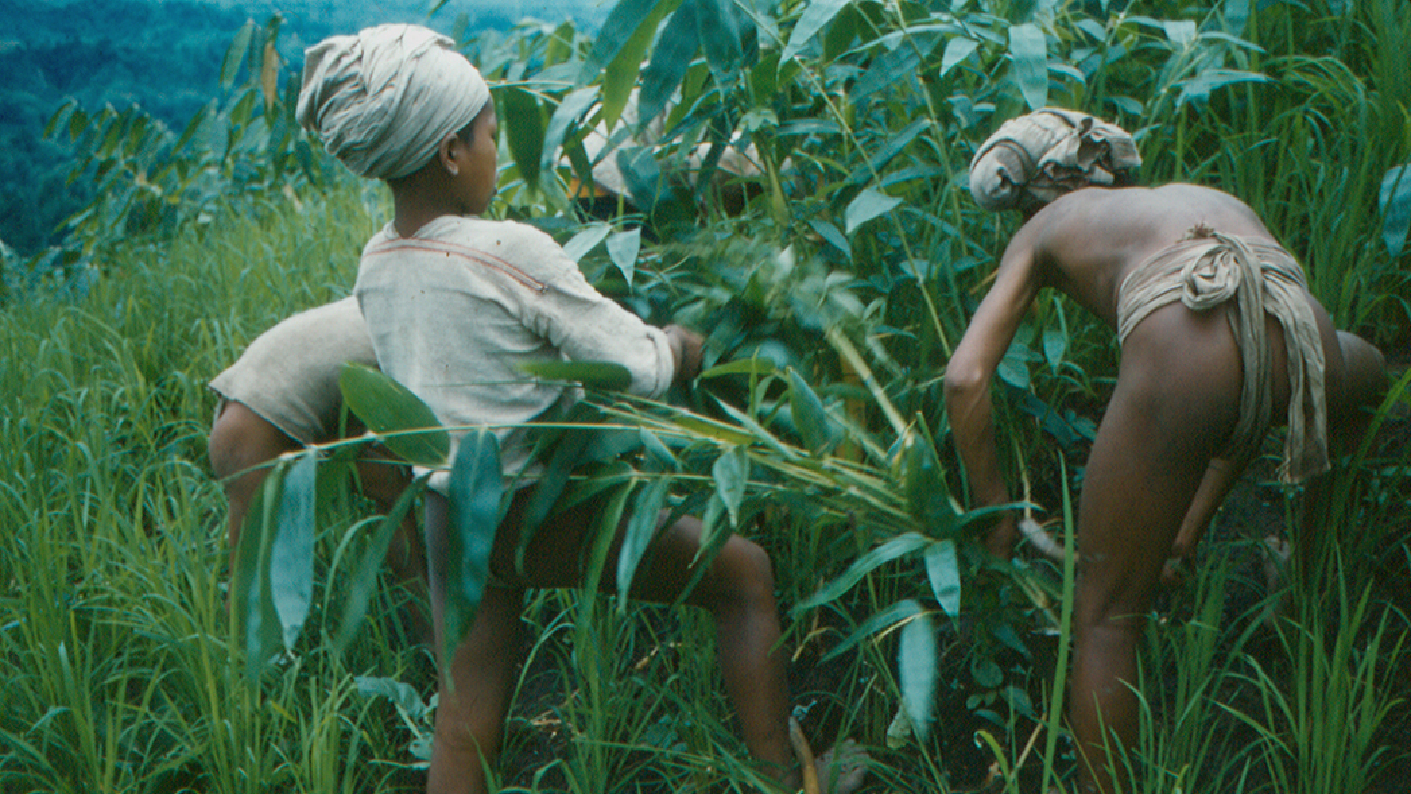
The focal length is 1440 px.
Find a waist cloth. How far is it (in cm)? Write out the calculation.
Location: (1251, 299)
Opposite edges: (1182, 240), (1326, 468)
Size in pixels = sqrt((1326 - 1182)**2 + (468 - 240)**2) = 270 px
Real size ~ 37.5 cm
Depth = focal length * real size / size in pixels = 1440 * 37.5 / 270 = 200.0 cm
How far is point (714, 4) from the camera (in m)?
2.070
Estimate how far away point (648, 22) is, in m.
2.085
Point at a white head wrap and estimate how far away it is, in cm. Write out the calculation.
Location: (388, 97)
Opposite edges: (298, 108), (488, 88)
Size in pixels = sqrt((488 - 298)**2 + (108 - 88)**2) = 191 px
Real size ~ 26.5 cm
Depth = focal length * real size / size in pixels = 1440 * 26.5 / 191 = 199.8 cm
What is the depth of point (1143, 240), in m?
2.109
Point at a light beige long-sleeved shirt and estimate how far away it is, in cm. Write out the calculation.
Location: (496, 326)
Opposite edges: (357, 281), (670, 379)
Size in pixels = sqrt((670 - 357)**2 + (379 - 281)**2) = 328 px
Real size ~ 46.1 cm
Depth = focal length * real size / size in pixels = 1440 * 46.1 / 328 = 202.4 cm
